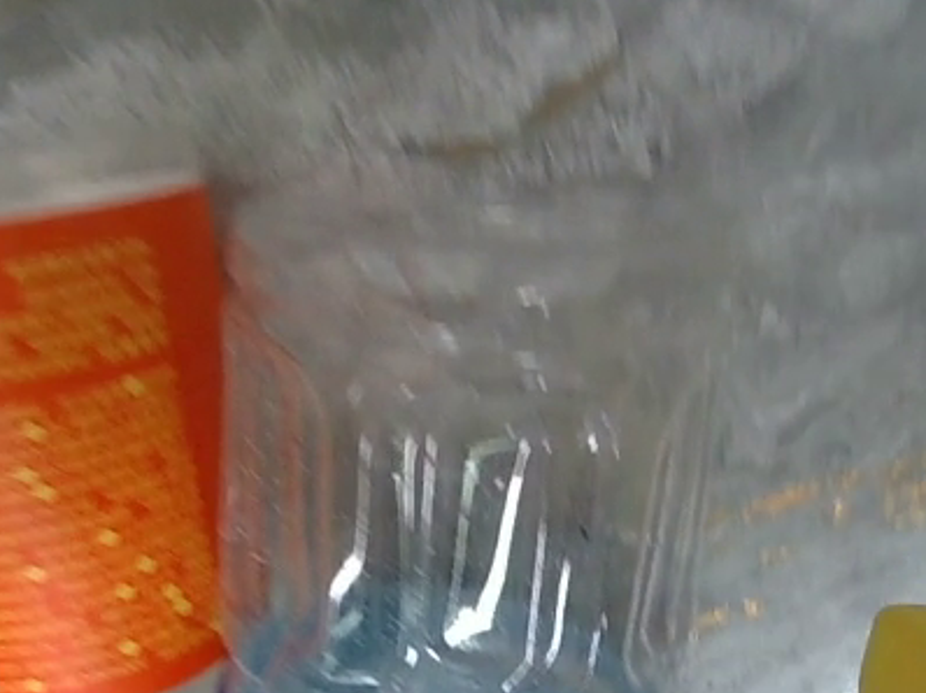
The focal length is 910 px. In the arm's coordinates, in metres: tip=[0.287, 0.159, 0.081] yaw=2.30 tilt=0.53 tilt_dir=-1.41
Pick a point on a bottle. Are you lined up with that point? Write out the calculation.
Bottle: pixel (468, 436)
Going straight down, the gripper lands at: (598, 465)
Error right in the image ≈ -0.023 m
Error up in the image ≈ 0.003 m
Image right, in the arm's axes = (cos(yaw), sin(yaw)) = (cos(2.30), sin(2.30)) = (-0.666, 0.746)
Image up, in the arm's axes = (-sin(yaw), cos(yaw)) = (-0.746, -0.666)
Move = error right · image right + error up · image up = -0.023 · (-0.666, 0.746) + 0.003 · (-0.746, -0.666) = (0.013, -0.019) m
Target = tip + move = (0.287, 0.159) + (0.013, -0.019) = (0.300, 0.140) m
Distance to move = √(0.013² + (-0.019)²) = 0.023 m
Lined up (within 0.02 m)? 0.023 ≥ 0.02, so no
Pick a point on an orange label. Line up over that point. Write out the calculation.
Orange label: pixel (54, 343)
Going straight down, the gripper lands at: (598, 465)
Error right in the image ≈ -0.060 m
Error up in the image ≈ 0.027 m
Image right, in the arm's axes = (cos(yaw), sin(yaw)) = (cos(2.30), sin(2.30)) = (-0.666, 0.746)
Image up, in the arm's axes = (-sin(yaw), cos(yaw)) = (-0.746, -0.666)
Move = error right · image right + error up · image up = -0.060 · (-0.666, 0.746) + 0.027 · (-0.746, -0.666) = (0.020, -0.063) m
Target = tip + move = (0.287, 0.159) + (0.020, -0.063) = (0.307, 0.096) m
Distance to move = √(0.020² + (-0.063)²) = 0.066 m
Lined up before moving (within 0.02 m)? 0.066 ≥ 0.02, so no
